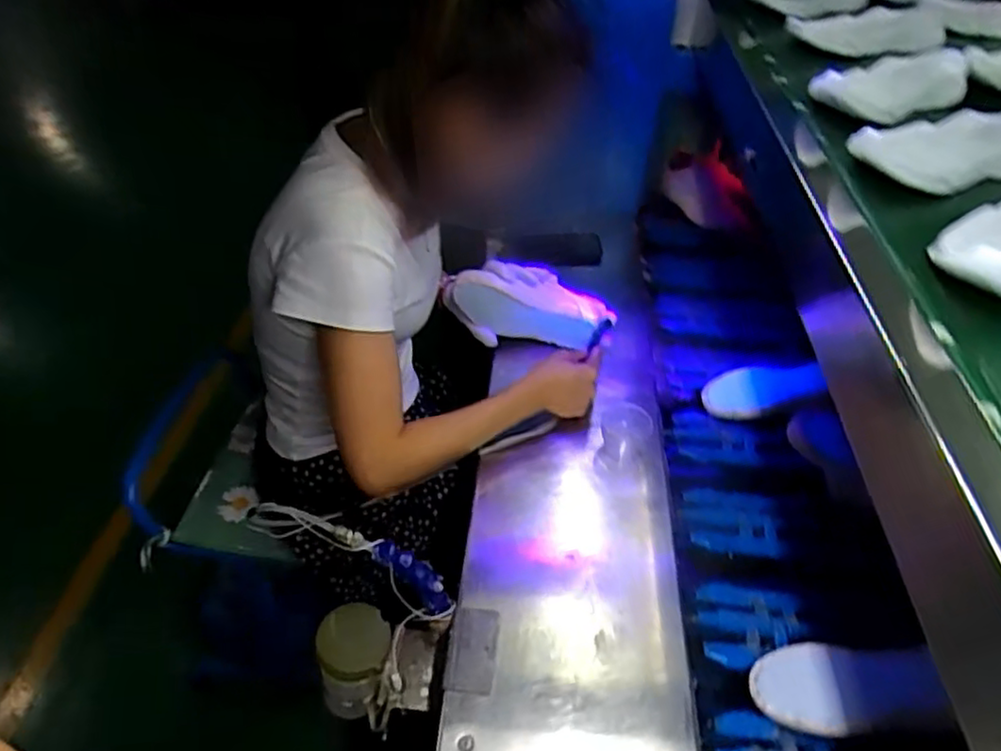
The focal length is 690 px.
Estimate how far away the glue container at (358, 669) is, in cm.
69.9
